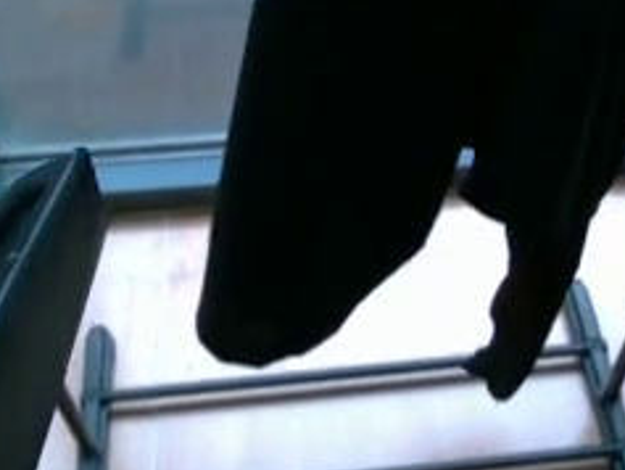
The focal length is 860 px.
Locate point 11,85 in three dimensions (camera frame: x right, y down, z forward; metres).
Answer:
(-0.504, -0.254, 1.454)

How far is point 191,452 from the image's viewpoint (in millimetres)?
1266

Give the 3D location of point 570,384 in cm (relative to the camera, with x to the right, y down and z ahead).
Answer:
(39.8, 22.7, 129.8)

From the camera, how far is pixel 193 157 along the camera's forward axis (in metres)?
1.566

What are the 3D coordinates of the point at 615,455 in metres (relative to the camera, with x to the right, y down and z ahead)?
(0.435, 0.314, 1.206)

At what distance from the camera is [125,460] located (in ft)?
4.149

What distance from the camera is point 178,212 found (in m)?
1.579

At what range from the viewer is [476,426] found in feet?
4.145

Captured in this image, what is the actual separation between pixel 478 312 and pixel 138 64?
69.5 cm

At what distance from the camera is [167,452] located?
126.9 centimetres

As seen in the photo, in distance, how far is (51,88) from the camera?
1463 mm

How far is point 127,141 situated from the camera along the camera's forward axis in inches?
61.75

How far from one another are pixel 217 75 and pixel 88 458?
645 mm

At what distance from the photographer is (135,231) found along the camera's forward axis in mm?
1551
